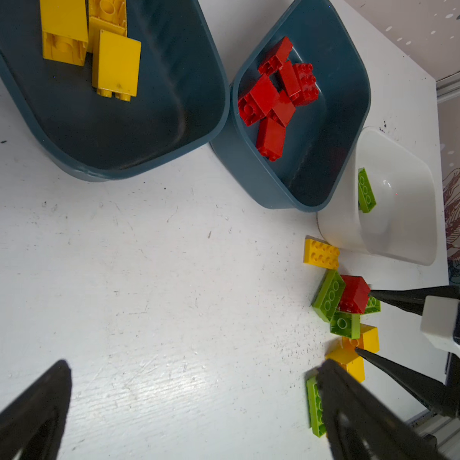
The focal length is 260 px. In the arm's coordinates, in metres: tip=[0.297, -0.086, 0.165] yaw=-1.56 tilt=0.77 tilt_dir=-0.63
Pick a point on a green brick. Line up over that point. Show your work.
Green brick: at (329, 294)
Spot straight below the gripper: (102, 309)
Offset right in the picture ≈ 0.302 m
Offset up in the picture ≈ -0.007 m, ignoring height (the point only appears above the landing spot because of the viewpoint)
Picture right, in the arm's axes = (cos(yaw), sin(yaw)) = (cos(-1.56), sin(-1.56)) = (0.011, -1.000)
Picture up, in the arm's axes = (-sin(yaw), cos(yaw)) = (1.000, 0.011)
Move = offset right × picture right + offset up × picture up = 0.302 × (0.011, -1.000) + (-0.007) × (1.000, 0.011) = (-0.004, -0.302) m
New position = tip + move = (0.297, -0.086) + (-0.004, -0.302) = (0.293, -0.388) m
Length of the move = √((-0.004)² + (-0.302)²) = 0.302 m
Already lined up (within 0.02 m)? 0.302 ≥ 0.02, so no
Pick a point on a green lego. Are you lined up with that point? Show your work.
Green lego: at (344, 321)
Spot straight below the gripper: (102, 309)
Offset right in the picture ≈ 0.332 m
Offset up in the picture ≈ -0.045 m
Picture right, in the arm's axes = (cos(yaw), sin(yaw)) = (cos(-1.56), sin(-1.56)) = (0.011, -1.000)
Picture up, in the arm's axes = (-sin(yaw), cos(yaw)) = (1.000, 0.011)
Move = offset right × picture right + offset up × picture up = 0.332 × (0.011, -1.000) + (-0.045) × (1.000, 0.011) = (-0.041, -0.332) m
New position = tip + move = (0.297, -0.086) + (-0.041, -0.332) = (0.256, -0.418) m
Length of the move = √((-0.041)² + (-0.332)²) = 0.335 m
Lined up (within 0.02 m)? 0.335 ≥ 0.02, so no
